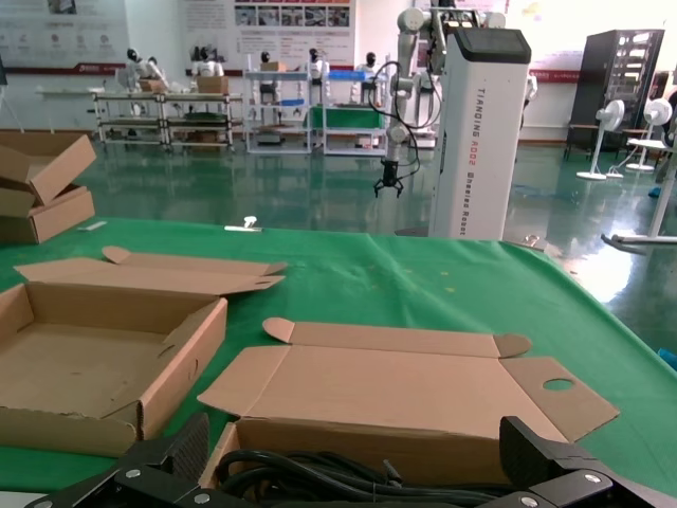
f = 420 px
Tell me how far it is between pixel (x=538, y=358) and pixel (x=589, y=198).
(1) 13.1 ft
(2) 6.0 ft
(1) 13.1 ft
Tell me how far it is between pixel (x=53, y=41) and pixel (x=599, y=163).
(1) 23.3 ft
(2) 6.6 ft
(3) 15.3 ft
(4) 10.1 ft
(1) 23.3 ft
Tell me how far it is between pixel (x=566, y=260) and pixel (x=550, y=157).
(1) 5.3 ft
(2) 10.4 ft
(2) 10.4 ft
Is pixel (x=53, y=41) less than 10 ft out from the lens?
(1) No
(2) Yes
(1) No
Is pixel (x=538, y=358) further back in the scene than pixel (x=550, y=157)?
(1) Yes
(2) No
(2) No
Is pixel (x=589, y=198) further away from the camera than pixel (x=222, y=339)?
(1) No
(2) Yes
(2) Yes
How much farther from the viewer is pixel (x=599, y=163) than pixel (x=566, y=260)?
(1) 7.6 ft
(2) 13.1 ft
(1) 7.6 ft
